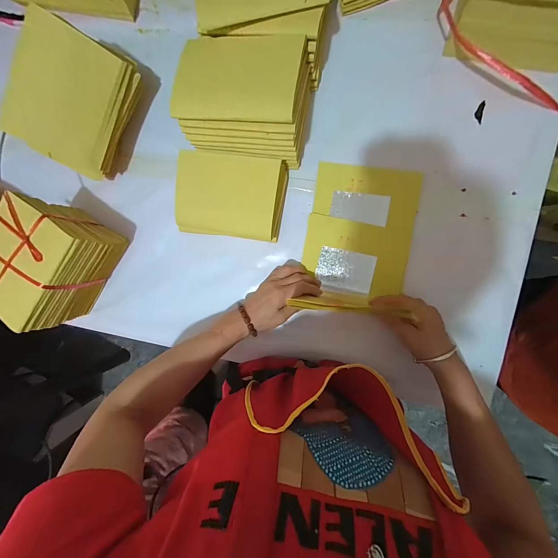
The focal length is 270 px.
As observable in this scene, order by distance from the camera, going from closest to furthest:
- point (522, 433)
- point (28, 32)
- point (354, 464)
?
point (354, 464) < point (28, 32) < point (522, 433)

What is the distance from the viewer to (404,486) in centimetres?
19.7

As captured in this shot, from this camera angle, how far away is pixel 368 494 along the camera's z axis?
0.191 metres

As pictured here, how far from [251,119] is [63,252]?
1.005 feet

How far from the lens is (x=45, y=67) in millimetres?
341

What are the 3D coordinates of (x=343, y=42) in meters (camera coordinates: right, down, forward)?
(0.102, -0.373, 0.420)

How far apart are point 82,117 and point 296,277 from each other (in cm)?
39.0

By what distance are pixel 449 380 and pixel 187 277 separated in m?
0.477

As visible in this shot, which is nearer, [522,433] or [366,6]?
[366,6]

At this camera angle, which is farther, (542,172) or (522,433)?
(522,433)

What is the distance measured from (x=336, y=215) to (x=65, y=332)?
1.663 meters

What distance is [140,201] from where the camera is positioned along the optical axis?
0.480m

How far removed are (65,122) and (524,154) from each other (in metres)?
0.656

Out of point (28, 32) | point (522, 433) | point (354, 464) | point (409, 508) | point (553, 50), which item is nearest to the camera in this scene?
point (409, 508)

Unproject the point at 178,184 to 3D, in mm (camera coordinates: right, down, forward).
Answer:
(-156, -147, 415)

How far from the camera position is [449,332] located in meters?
0.420

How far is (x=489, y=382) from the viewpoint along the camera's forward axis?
413mm

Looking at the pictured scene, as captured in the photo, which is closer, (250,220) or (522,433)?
(250,220)

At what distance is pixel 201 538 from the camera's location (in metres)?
0.161

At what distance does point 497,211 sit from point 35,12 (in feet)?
2.163

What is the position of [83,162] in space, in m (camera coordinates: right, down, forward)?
(-0.317, -0.189, 0.432)

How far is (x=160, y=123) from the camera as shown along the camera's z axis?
0.466m

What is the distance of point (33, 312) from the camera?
14.72 inches
